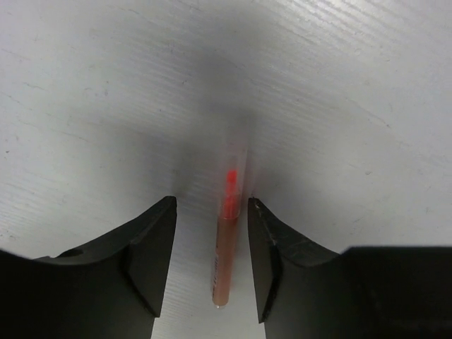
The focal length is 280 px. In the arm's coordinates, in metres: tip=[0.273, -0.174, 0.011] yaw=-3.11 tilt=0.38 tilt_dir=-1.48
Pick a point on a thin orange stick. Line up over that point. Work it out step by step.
Thin orange stick: pixel (227, 233)
Where the gripper would land: (211, 200)
Offset right in the image ≈ 0.009 m
Offset up in the image ≈ -0.021 m
Image right, in the arm's axes = (cos(yaw), sin(yaw)) = (cos(-3.11), sin(-3.11)) = (-1.000, -0.032)
Image up, in the arm's axes = (-sin(yaw), cos(yaw)) = (0.032, -1.000)
Move = offset right × image right + offset up × image up = 0.009 × (-1.000, -0.032) + (-0.021) × (0.032, -1.000) = (-0.010, 0.021) m
Goal = tip + move = (0.273, -0.174) + (-0.010, 0.021) = (0.263, -0.153) m
Length of the move = √((-0.010)² + 0.021²) = 0.023 m
Lined up before the move (within 0.02 m)? 0.023 ≥ 0.02, so no
